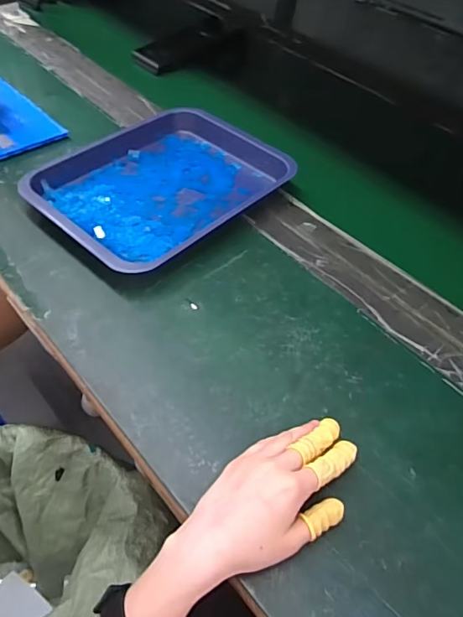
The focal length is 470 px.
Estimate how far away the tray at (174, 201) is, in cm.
57.3
